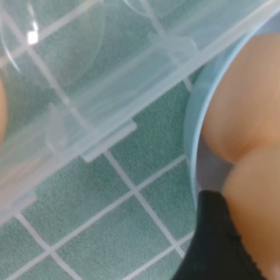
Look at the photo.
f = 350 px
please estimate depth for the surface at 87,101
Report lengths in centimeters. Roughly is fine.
14 cm.
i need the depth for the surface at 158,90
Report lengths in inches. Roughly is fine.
3 in.
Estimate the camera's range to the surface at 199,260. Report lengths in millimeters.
71 mm.
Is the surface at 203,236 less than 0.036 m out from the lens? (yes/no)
No.
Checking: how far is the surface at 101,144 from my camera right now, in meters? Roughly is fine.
0.09 m.
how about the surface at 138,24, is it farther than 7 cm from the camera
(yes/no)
Yes.
